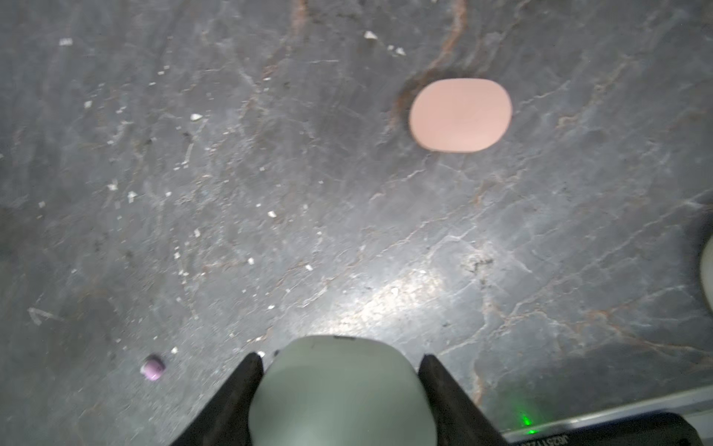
Input: Estimate depth: the mint charging case located at column 339, row 389. In centimeters, please. Digits only.
Output: 7.4
Input: what depth is the peach case located at column 459, row 115 at
In centimeters, please. Digits only.
Output: 15.7
Input: I'm curious how long the peach case located at column 459, row 115 is. In centimeters, please. Digits only.
Output: 6.1
Input: I'm wondering how far the peach case located at column 459, row 115 is from the mint charging case located at column 339, row 389. In centimeters, please. Digits only.
Output: 15.7
